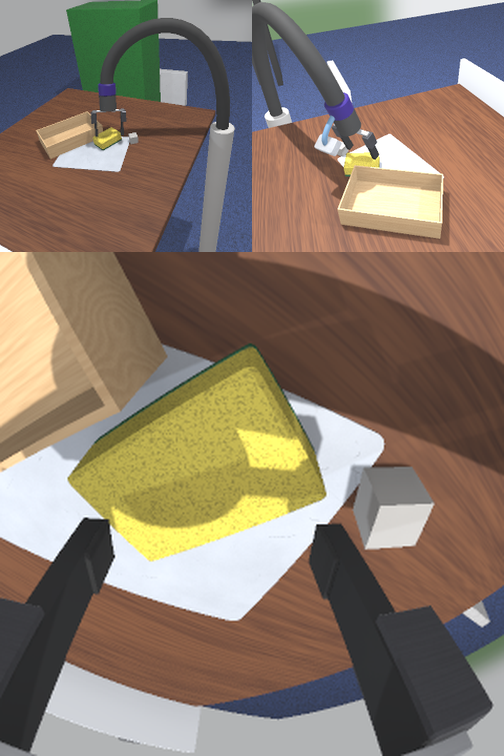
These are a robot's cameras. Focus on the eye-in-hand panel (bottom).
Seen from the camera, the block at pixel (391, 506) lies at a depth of 13.7 cm.
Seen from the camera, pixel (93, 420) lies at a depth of 8.0 cm.
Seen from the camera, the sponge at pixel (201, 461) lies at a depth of 11.3 cm.
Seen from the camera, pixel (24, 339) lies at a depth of 10.6 cm.
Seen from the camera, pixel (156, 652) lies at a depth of 34.6 cm.
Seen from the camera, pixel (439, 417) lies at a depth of 14.0 cm.
